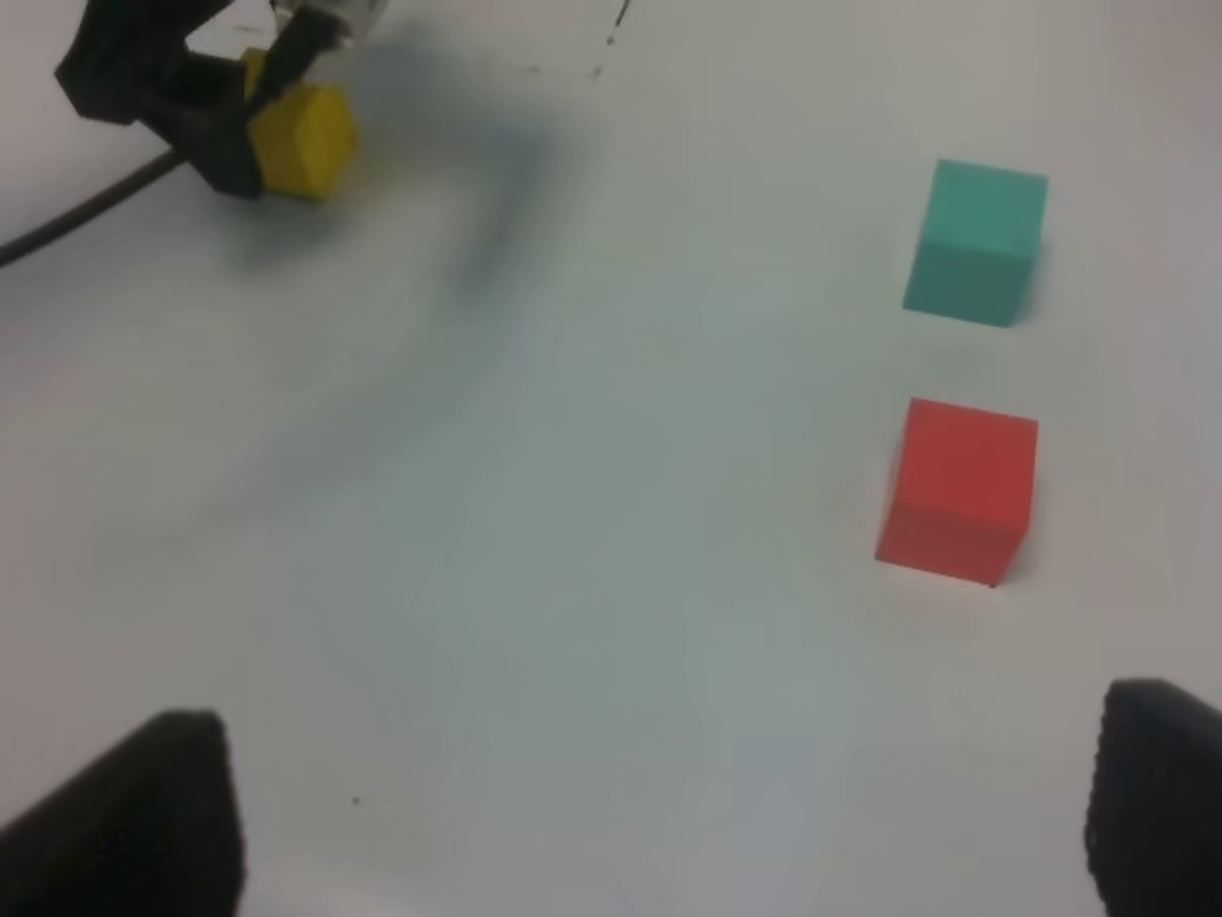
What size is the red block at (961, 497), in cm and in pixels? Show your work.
True span ~ 5.2 cm
Edge pixels: (945, 573), (981, 411)
Span in pixels = sqrt((981 - 945)**2 + (573 - 411)**2) = 166 px
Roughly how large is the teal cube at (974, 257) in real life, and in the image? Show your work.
True span ~ 5.4 cm
Edge pixels: (963, 317), (991, 169)
Span in pixels = sqrt((991 - 963)**2 + (317 - 169)**2) = 151 px
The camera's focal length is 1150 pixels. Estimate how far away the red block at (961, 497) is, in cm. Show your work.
Distance = focal length * true span / span in pixels = 1150 * 5.2 / 166 = 36.0 cm
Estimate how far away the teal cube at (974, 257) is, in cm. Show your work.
Distance = focal length * true span / span in pixels = 1150 * 5.4 / 151 = 41.1 cm
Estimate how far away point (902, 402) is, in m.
0.410
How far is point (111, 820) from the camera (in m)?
0.094
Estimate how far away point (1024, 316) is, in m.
0.431
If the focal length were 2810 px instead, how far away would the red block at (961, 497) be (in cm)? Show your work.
Distance = focal length * true span / span in pixels = 2810 * 5.2 / 166 = 88.0 cm
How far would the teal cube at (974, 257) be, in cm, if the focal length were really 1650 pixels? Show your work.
Distance = focal length * true span / span in pixels = 1650 * 5.4 / 151 = 59.0 cm
